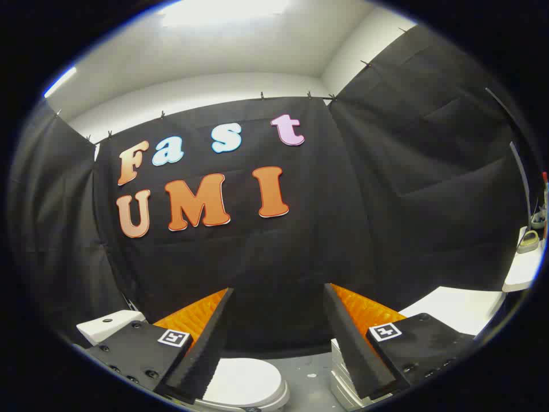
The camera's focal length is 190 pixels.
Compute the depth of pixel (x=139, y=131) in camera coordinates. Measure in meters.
Roughly 1.134 meters
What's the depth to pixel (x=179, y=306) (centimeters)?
Roughly 93.6 centimeters
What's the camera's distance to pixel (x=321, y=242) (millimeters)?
Roughly 1102 millimeters
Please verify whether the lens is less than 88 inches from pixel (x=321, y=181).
Yep
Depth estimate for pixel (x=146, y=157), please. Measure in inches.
Roughly 43.0 inches
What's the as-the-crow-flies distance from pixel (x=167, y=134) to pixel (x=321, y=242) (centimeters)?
Roughly 141.4 centimeters
